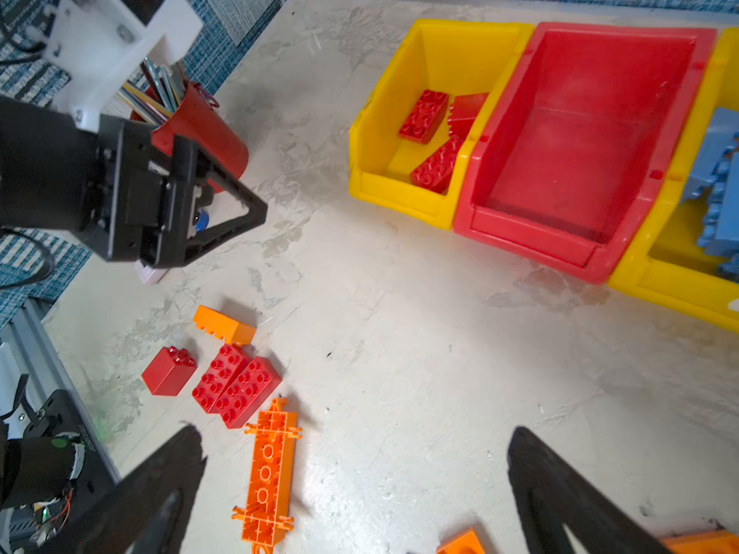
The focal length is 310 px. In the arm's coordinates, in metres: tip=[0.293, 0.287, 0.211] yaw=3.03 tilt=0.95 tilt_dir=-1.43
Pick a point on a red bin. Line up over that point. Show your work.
Red bin: pixel (536, 240)
Going straight down, the gripper lands at: (433, 440)
Offset right in the picture: about 0.101 m
Offset up in the picture: about 0.139 m
Picture right, in the arm's axes = (cos(yaw), sin(yaw)) = (cos(3.03), sin(3.03)) = (-0.994, 0.111)
Picture up, in the arm's axes = (-sin(yaw), cos(yaw)) = (-0.111, -0.994)
Move = offset right * picture right + offset up * picture up = 0.101 * (-0.994, 0.111) + 0.139 * (-0.111, -0.994) = (-0.116, -0.127) m
New position = tip + move = (0.293, 0.287) + (-0.116, -0.127) = (0.177, 0.160) m
Length of the move = sqrt((-0.116)^2 + (-0.127)^2) = 0.172 m
Lined up already (within 0.02 m)? 0.172 >= 0.02, so no
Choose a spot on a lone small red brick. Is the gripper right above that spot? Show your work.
Lone small red brick: pixel (169, 370)
Going straight down, the gripper lands at: (433, 440)
Offset right in the picture: about -0.279 m
Offset up in the picture: about 0.062 m
Picture right, in the arm's axes = (cos(yaw), sin(yaw)) = (cos(3.03), sin(3.03)) = (-0.994, 0.111)
Picture up, in the arm's axes = (-sin(yaw), cos(yaw)) = (-0.111, -0.994)
Move = offset right * picture right + offset up * picture up = -0.279 * (-0.994, 0.111) + 0.062 * (-0.111, -0.994) = (0.270, -0.093) m
New position = tip + move = (0.293, 0.287) + (0.270, -0.093) = (0.563, 0.194) m
Length of the move = sqrt(0.270^2 + (-0.093)^2) = 0.286 m
Lined up (within 0.02 m)? 0.286 >= 0.02, so no
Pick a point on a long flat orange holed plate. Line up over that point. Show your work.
Long flat orange holed plate: pixel (269, 474)
Going straight down, the gripper lands at: (433, 440)
Offset right in the picture: about -0.147 m
Offset up in the picture: about -0.028 m
Picture right, in the arm's axes = (cos(yaw), sin(yaw)) = (cos(3.03), sin(3.03)) = (-0.994, 0.111)
Picture up, in the arm's axes = (-sin(yaw), cos(yaw)) = (-0.111, -0.994)
Move = offset right * picture right + offset up * picture up = -0.147 * (-0.994, 0.111) + (-0.028) * (-0.111, -0.994) = (0.149, 0.012) m
New position = tip + move = (0.293, 0.287) + (0.149, 0.012) = (0.442, 0.299) m
Length of the move = sqrt(0.149^2 + 0.012^2) = 0.149 m
Lined up already (within 0.02 m)? 0.149 >= 0.02, so no
